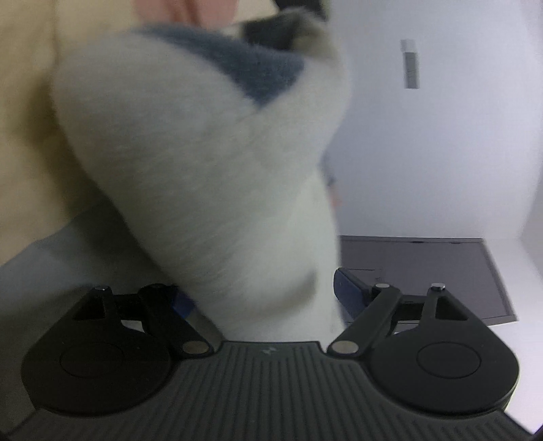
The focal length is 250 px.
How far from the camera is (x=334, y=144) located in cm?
192.5

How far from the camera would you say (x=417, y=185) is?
1907 mm

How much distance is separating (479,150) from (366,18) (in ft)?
4.546

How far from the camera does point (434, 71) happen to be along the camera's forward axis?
4.406 feet

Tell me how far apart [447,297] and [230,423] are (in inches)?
3.46

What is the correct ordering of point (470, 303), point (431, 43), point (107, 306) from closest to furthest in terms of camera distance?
point (107, 306)
point (431, 43)
point (470, 303)

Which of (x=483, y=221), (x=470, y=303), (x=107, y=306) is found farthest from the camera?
(x=483, y=221)

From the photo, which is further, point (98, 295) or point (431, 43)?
point (431, 43)

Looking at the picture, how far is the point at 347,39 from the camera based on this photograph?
1417 millimetres

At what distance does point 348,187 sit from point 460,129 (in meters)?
1.122

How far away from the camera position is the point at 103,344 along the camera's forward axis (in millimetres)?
52

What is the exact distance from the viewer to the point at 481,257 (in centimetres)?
175.9

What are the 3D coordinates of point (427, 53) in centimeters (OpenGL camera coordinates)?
(111.3, 115.9, -128.1)

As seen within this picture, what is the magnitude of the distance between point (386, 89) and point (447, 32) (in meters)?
0.733

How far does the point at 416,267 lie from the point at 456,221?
66.9 cm

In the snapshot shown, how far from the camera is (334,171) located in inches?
81.13

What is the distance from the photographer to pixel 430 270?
180.7 cm

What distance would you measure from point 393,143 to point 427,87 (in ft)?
1.784

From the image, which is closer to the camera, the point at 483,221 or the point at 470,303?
the point at 470,303

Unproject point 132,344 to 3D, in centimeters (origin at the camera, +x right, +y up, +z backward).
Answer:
(-3.9, -3.6, -5.5)

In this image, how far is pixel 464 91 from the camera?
1337mm

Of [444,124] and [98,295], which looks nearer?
[98,295]

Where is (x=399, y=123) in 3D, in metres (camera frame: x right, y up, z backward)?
(0.971, 0.699, -1.668)
